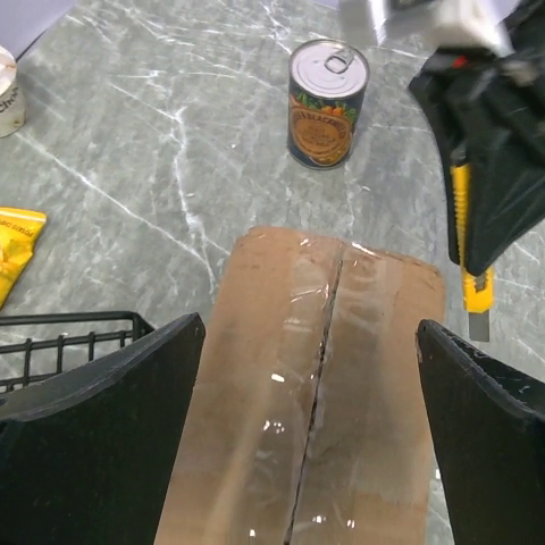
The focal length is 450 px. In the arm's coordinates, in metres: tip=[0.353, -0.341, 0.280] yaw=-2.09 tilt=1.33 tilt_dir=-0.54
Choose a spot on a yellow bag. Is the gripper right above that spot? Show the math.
Yellow bag: at (0, 235)
Where the gripper would land: (304, 356)
Offset right in the picture ≈ -0.273 m
Offset up in the picture ≈ 0.151 m
Picture right, in the arm's axes = (cos(yaw), sin(yaw)) = (cos(-2.09), sin(-2.09)) = (-0.496, -0.868)
Picture up, in the arm's axes = (-sin(yaw), cos(yaw)) = (0.868, -0.496)
Move = offset right · picture right + offset up · picture up = -0.273 · (-0.496, -0.868) + 0.151 · (0.868, -0.496) = (0.266, 0.162) m
Target = tip + move = (0.353, -0.341) + (0.266, 0.162) = (0.619, -0.179) m
Length of the move = √(0.266² + 0.162²) = 0.311 m
Lined up (within 0.02 m)? 0.311 ≥ 0.02, so no
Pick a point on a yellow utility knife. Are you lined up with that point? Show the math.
Yellow utility knife: at (477, 286)
Where the gripper would land: (304, 356)
Offset right in the picture ≈ 0.116 m
Offset up in the picture ≈ 0.075 m
Picture right, in the arm's axes = (cos(yaw), sin(yaw)) = (cos(-2.09), sin(-2.09)) = (-0.496, -0.868)
Picture up, in the arm's axes = (-sin(yaw), cos(yaw)) = (0.868, -0.496)
Move = offset right · picture right + offset up · picture up = 0.116 · (-0.496, -0.868) + 0.075 · (0.868, -0.496) = (0.008, -0.138) m
Target = tip + move = (0.353, -0.341) + (0.008, -0.138) = (0.361, -0.479) m
Length of the move = √(0.008² + (-0.138)²) = 0.138 m
Lined up (within 0.02 m)? 0.138 ≥ 0.02, so no
